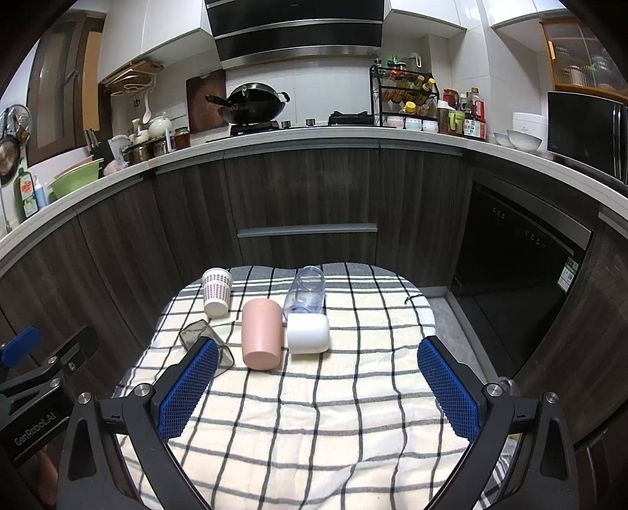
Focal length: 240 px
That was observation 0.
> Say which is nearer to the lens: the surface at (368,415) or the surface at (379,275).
the surface at (368,415)
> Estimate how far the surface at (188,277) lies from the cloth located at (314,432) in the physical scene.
about 109.3 centimeters
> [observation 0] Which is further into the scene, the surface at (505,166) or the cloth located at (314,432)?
the surface at (505,166)
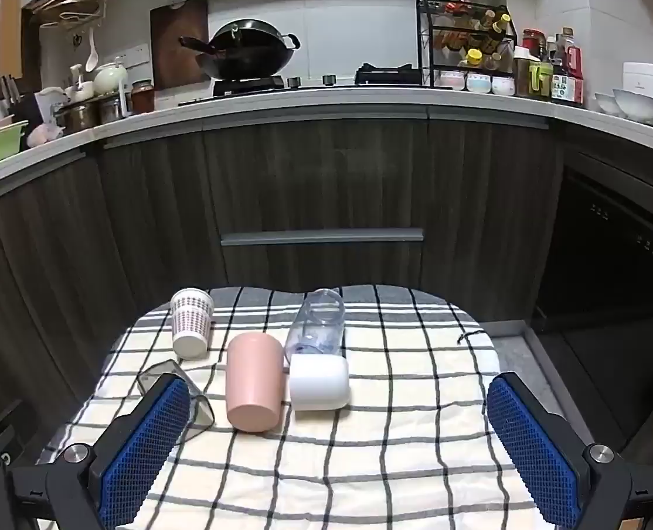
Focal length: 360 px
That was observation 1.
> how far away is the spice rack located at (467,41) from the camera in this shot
about 107.9 centimeters
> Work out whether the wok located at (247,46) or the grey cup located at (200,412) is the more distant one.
the wok
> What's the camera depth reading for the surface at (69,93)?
about 113.5 centimeters
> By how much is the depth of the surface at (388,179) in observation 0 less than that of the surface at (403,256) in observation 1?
17.8 centimeters
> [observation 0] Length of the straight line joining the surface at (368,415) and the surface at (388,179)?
about 81.3 centimeters
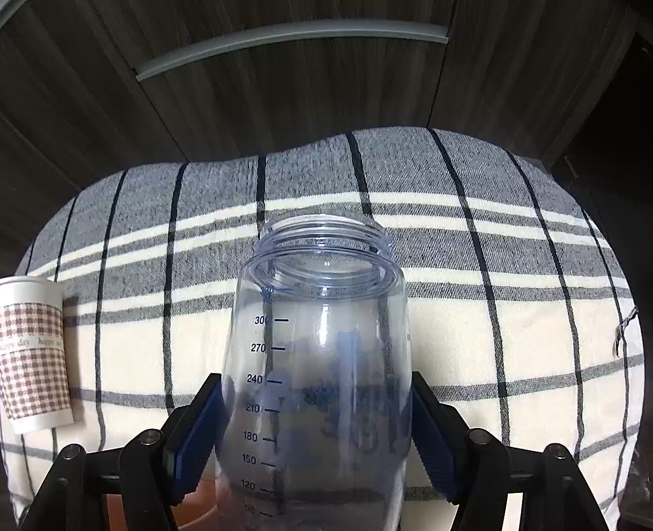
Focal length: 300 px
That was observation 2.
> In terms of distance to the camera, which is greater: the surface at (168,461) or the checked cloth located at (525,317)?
the checked cloth located at (525,317)
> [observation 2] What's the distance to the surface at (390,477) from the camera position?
about 7.5 centimeters
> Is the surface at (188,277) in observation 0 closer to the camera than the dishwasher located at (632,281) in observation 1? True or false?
false
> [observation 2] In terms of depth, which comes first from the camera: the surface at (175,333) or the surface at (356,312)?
the surface at (356,312)
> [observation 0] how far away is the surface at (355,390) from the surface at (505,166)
about 79.4 centimeters
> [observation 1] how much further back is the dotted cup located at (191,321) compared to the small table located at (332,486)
about 17.4 centimeters
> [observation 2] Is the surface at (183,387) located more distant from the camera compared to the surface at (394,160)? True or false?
false
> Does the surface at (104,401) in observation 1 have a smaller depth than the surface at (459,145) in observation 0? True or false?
true
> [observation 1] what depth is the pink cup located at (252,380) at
about 37.8 centimeters
